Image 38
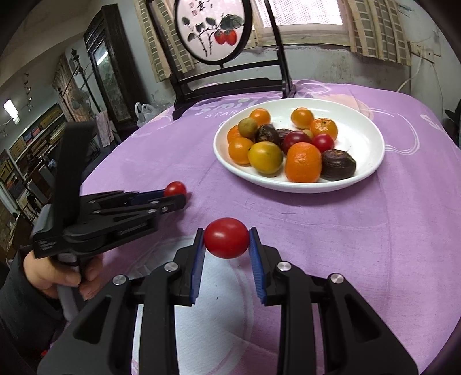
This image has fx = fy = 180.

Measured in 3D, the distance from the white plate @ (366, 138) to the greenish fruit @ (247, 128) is 180 millimetres.
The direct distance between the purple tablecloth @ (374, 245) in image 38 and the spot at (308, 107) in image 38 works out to 273 millimetres.
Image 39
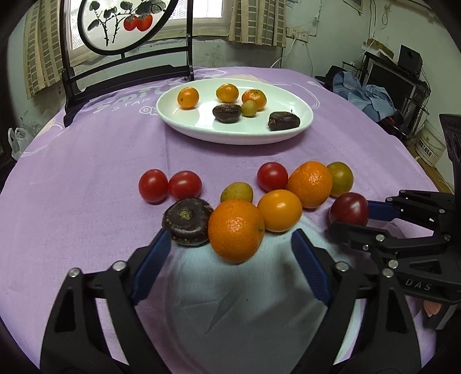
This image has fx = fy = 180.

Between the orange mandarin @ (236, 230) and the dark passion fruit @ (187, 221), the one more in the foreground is the orange mandarin.
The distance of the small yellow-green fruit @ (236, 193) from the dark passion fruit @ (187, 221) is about 45 millimetres.
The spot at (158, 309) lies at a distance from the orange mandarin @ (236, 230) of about 82 millimetres.
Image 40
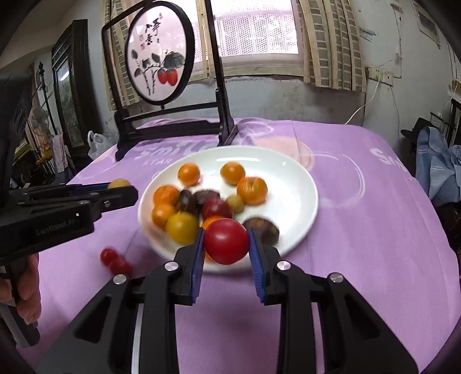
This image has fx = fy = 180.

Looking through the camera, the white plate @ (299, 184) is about 247 millimetres away.
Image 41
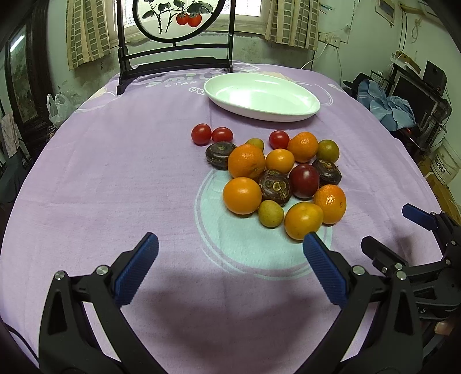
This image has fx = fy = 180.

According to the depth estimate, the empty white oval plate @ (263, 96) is 372 millimetres from the camera.
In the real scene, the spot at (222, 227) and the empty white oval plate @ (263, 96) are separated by 326 millimetres, point to point.
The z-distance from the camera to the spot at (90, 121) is 284 millimetres.
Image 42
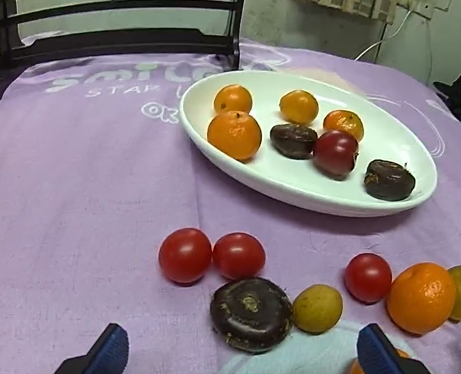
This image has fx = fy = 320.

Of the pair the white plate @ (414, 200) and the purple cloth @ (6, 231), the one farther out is the white plate.
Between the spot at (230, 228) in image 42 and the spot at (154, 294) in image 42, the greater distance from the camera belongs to the spot at (230, 228) in image 42.
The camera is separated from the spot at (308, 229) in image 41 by 148 millimetres.
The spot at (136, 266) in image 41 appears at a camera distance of 76 millimetres.
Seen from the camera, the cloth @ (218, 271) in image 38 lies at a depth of 150 millimetres.
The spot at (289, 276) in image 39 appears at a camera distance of 117 millimetres.
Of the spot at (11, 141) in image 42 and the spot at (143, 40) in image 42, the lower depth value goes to the spot at (11, 141) in image 42.
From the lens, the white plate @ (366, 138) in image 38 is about 195 millimetres away.
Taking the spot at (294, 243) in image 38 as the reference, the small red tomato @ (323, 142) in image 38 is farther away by 44 millimetres.
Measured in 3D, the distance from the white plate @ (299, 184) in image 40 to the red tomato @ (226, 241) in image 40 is 183 millimetres.
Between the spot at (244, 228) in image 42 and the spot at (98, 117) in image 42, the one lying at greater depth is the spot at (98, 117) in image 42.
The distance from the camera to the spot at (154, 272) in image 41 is 136 millimetres.
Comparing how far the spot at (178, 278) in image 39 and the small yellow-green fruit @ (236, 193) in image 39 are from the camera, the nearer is the spot at (178, 278) in image 39.
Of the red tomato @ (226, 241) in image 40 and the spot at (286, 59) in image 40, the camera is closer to the red tomato @ (226, 241) in image 40.
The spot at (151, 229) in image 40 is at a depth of 209 millimetres.
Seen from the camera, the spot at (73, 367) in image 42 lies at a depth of 75 millimetres.
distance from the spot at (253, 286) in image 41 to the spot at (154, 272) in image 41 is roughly 89 millimetres
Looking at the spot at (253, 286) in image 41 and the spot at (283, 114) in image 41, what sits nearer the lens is the spot at (253, 286) in image 41.
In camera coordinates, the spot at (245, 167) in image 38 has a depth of 228 millimetres.
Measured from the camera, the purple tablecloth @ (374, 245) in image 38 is 115 millimetres away.
